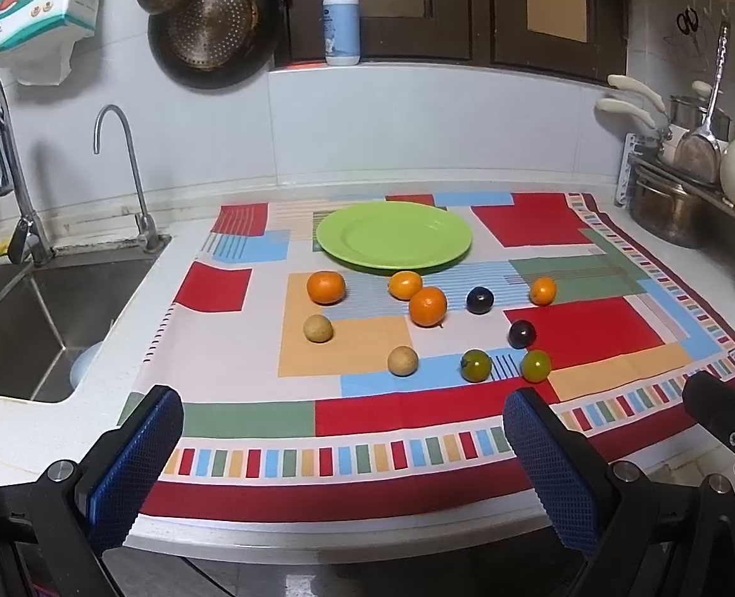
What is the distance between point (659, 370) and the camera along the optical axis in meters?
0.32

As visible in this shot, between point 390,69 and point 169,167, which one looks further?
point 169,167

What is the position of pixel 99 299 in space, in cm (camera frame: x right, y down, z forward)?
(-48.8, 0.8, 59.1)

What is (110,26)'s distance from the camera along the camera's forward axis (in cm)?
43.4

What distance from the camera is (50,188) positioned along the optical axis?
1.901ft

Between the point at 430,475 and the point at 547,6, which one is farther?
the point at 547,6

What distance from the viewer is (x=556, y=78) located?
0.62 meters

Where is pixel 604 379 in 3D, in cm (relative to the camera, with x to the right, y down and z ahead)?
(22.8, 8.0, 31.9)

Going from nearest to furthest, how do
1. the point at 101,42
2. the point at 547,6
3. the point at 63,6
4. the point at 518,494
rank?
the point at 518,494
the point at 63,6
the point at 101,42
the point at 547,6

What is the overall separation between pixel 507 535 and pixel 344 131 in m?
0.61

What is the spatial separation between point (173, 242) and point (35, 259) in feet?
1.07

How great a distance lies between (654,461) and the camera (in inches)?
9.29

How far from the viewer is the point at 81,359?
0.53 m

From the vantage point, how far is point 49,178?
22.29 inches

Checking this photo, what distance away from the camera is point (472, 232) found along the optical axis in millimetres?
585

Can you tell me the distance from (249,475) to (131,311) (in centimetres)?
28.2

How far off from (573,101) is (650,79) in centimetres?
22.8
